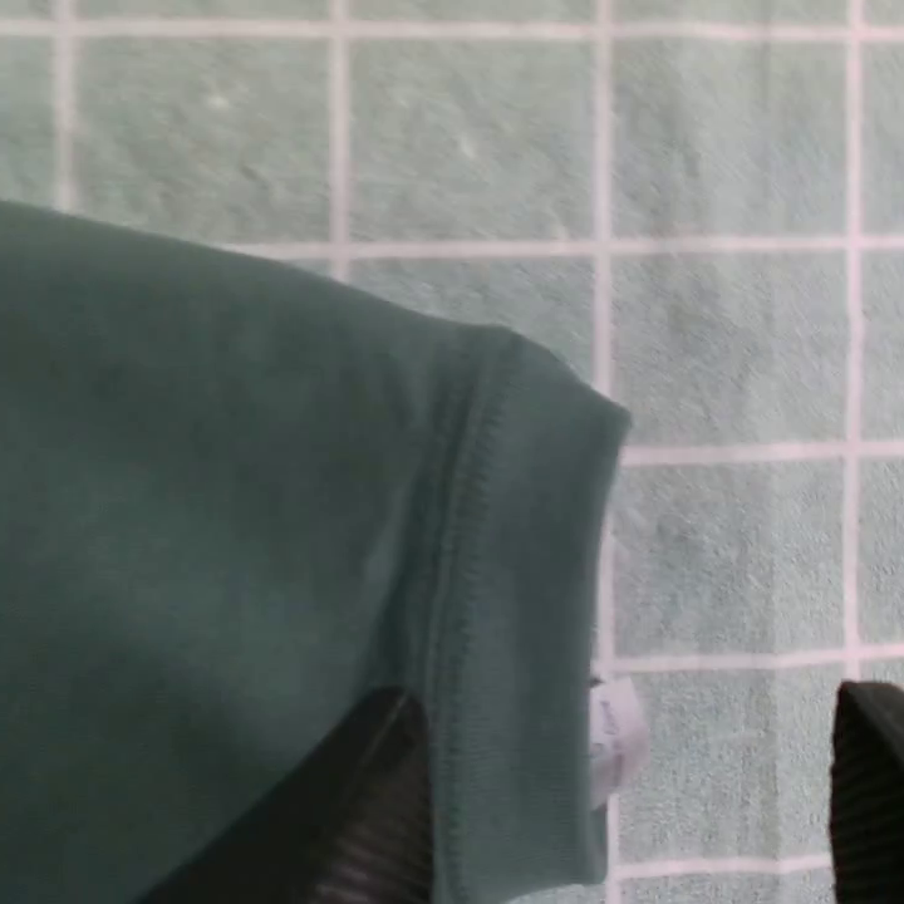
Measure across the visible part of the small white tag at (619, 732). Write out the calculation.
True span ≈ 1.9 cm
Endpoints: (618, 679), (620, 786)
Apparent span = √((620 - 618)² + (786 - 679)²) = 107 px
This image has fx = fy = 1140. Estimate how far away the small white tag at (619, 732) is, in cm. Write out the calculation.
Distance from the camera = focal length · true span / apparent span = 1140 · 1.9 / 107 = 20.2 cm
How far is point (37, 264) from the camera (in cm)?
18.0
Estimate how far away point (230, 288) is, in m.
0.18
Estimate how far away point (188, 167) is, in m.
0.20
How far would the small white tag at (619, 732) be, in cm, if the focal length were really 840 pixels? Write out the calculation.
Distance from the camera = focal length · true span / apparent span = 840 · 1.9 / 107 = 14.9 cm
